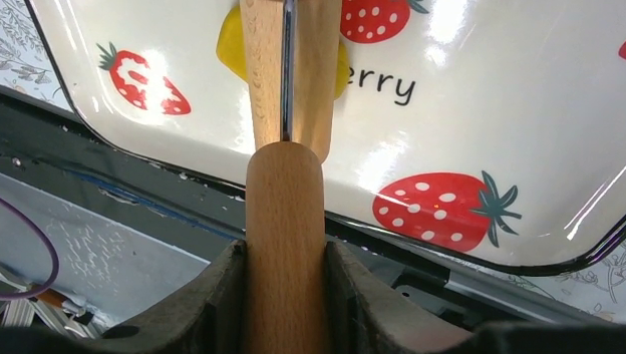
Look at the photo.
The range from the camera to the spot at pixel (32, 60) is 0.31 metres.
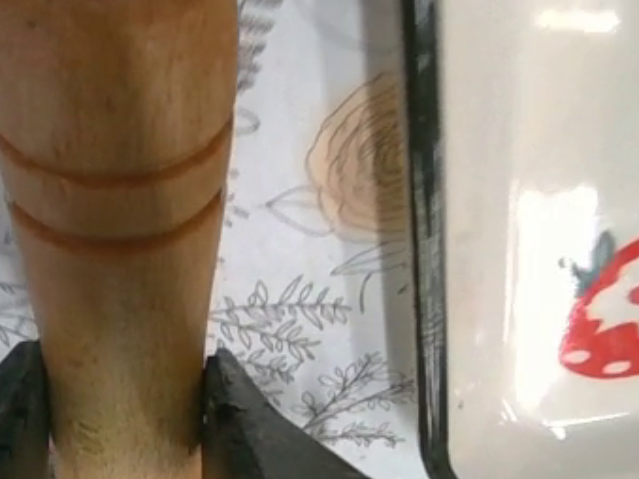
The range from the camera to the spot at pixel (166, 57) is 0.08 metres.
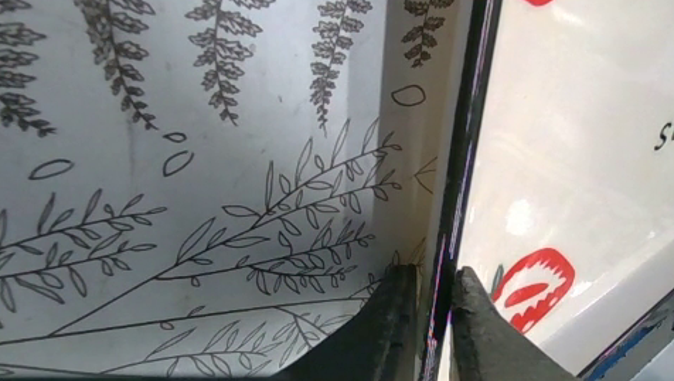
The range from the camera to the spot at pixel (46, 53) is 0.08 metres.
